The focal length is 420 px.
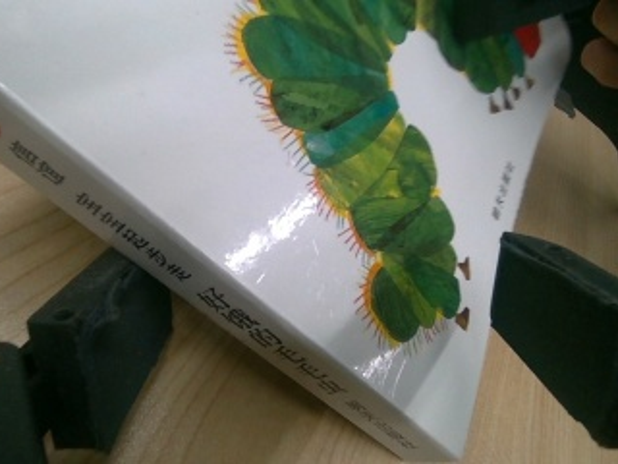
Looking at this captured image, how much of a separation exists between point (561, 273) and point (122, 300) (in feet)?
0.246

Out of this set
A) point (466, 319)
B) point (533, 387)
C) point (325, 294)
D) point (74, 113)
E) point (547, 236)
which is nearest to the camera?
point (74, 113)

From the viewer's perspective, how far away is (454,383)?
0.099m

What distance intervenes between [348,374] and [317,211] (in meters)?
0.032

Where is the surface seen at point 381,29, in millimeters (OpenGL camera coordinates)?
(17, 49, -102)

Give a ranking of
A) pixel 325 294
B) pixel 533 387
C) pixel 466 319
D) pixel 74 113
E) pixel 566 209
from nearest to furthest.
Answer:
pixel 74 113
pixel 325 294
pixel 466 319
pixel 533 387
pixel 566 209

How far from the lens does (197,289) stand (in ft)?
0.240

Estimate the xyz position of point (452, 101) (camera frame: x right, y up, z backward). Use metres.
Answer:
(0.040, 0.037, -0.120)

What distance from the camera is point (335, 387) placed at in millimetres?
85

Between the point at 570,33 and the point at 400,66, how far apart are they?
0.450 feet

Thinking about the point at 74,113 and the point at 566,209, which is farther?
the point at 566,209

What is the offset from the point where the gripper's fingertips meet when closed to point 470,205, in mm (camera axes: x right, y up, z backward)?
(39, 15, 0)

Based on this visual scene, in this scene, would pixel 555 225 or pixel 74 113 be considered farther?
pixel 555 225

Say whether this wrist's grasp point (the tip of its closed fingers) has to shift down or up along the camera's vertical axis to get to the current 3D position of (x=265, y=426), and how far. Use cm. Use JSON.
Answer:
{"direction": "down", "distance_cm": 3.9}

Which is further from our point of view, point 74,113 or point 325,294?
point 325,294

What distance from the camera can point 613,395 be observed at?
6.6 centimetres

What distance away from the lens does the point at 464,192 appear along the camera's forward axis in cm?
11.4

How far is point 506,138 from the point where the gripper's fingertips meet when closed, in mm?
77

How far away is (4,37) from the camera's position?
56 mm

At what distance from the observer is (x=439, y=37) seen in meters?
0.120

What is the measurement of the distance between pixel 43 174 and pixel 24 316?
0.040 m

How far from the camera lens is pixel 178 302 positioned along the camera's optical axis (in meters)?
0.105

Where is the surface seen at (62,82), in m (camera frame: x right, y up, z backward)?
(-0.036, 0.022, -0.060)

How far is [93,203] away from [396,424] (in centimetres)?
7.4

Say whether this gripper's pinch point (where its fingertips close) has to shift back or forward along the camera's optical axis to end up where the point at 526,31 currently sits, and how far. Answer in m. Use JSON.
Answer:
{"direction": "forward", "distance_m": 0.052}

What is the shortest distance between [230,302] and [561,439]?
0.138 meters

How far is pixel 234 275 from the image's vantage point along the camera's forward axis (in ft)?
0.230
